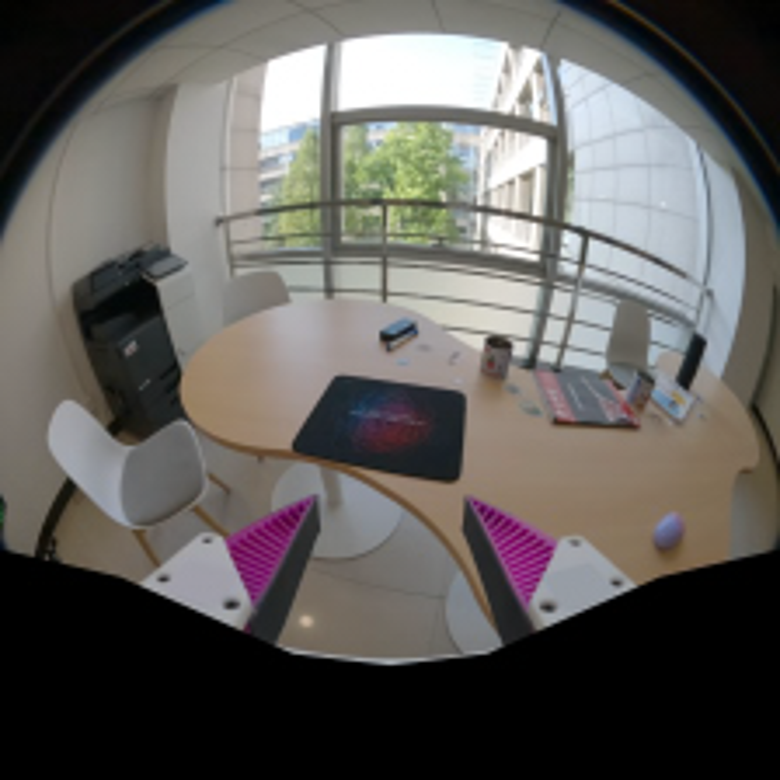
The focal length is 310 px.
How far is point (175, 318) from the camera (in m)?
1.310
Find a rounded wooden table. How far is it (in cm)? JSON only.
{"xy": [315, 367], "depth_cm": 74.6}
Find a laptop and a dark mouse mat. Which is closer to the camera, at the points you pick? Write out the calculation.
Laptop: pixel (586, 395), depth: about 65.4 cm
Dark mouse mat: pixel (381, 426), depth: about 57.1 cm
Compare the depths: 57.1 < 65.4
Answer: dark mouse mat
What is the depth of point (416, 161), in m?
1.517
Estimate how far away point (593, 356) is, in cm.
193.0
